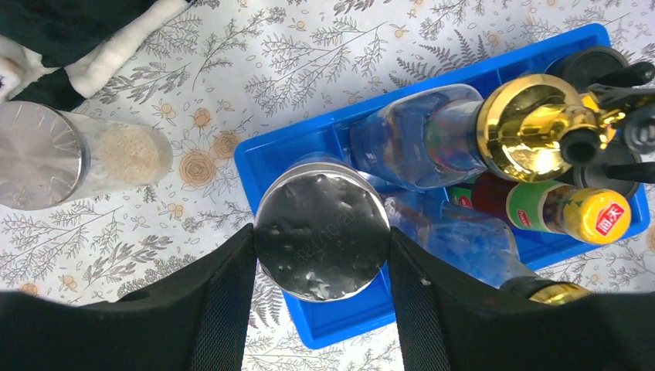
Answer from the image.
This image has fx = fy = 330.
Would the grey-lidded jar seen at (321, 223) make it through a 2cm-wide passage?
No
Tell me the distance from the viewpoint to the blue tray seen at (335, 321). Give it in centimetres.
31.9
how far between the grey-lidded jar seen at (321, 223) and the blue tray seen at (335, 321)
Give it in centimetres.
22.1
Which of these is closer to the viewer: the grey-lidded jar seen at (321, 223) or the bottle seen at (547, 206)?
grey-lidded jar
